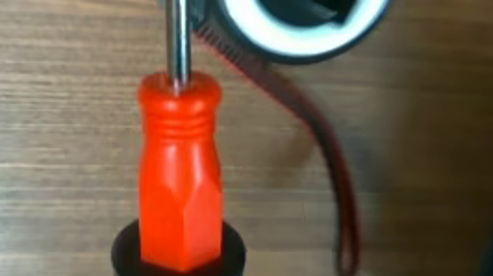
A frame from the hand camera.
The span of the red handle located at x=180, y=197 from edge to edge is 1.0cm.
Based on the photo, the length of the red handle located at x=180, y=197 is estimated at 2.3cm.
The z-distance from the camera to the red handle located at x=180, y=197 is 7.6cm.
